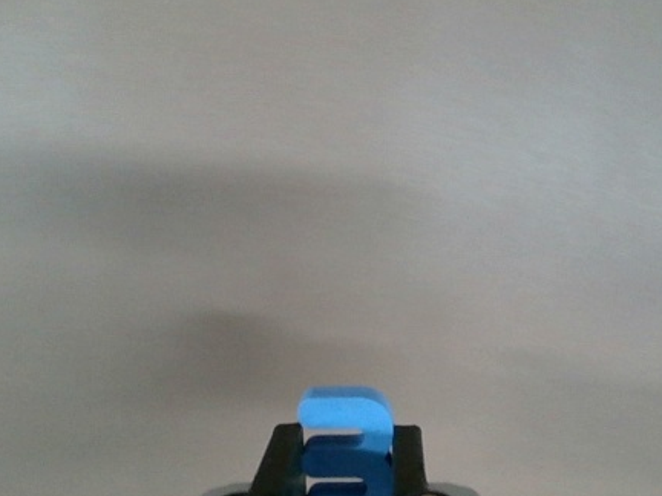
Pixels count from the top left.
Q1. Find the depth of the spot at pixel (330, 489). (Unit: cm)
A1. About 15.6 centimeters.

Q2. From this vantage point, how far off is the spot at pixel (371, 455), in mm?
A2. About 151 millimeters.

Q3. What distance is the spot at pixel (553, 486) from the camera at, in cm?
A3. About 26.4 centimeters.

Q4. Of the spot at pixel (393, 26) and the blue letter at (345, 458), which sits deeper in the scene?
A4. The spot at pixel (393, 26).

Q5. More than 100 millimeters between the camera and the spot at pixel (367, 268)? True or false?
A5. True.

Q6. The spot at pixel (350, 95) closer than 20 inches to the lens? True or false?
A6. True.

